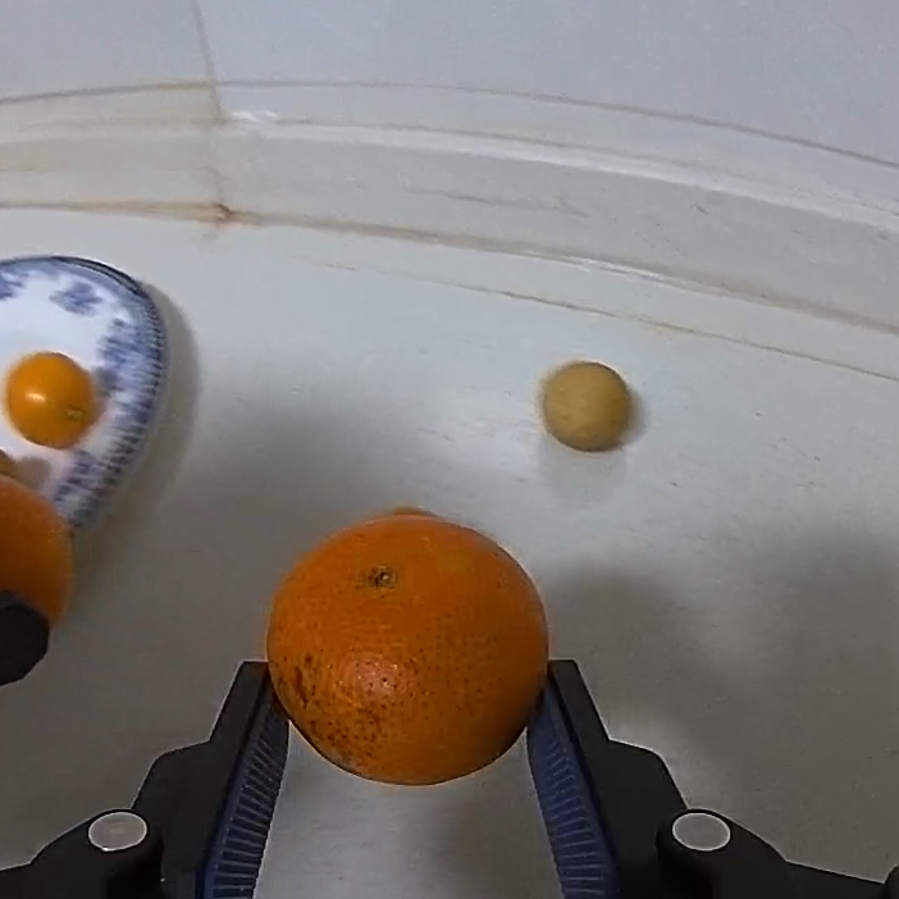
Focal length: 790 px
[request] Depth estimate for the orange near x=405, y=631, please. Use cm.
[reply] 10.0
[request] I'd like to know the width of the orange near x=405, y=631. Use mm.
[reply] 40
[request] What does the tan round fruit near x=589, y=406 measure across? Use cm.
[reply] 2.7
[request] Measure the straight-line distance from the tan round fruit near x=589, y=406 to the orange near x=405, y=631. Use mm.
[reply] 137
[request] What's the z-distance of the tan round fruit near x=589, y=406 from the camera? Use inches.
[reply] 8.7
